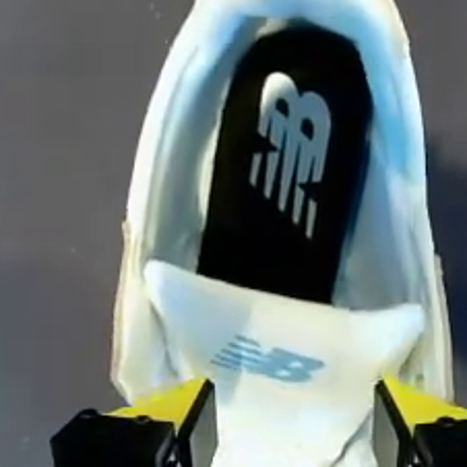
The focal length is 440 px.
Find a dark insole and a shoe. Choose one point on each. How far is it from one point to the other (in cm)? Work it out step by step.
Dark insole: pixel (296, 116), depth ≈ 15.8 cm
Shoe: pixel (282, 271), depth ≈ 16.5 cm
Difference in the image plane ≈ 5.8 cm
Depth difference = 16.5 - 15.8 = 0.7 cm
Straight-line distance = sqrt(difference in the image plane^2 + depth difference^2) = sqrt(5.8^2 + 0.7^2) = 5.8 cm
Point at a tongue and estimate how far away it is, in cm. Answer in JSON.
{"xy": [315, 344], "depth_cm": 10.9}
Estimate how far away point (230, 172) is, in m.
0.162
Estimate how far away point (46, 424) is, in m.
0.220
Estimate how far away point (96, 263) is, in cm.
20.8
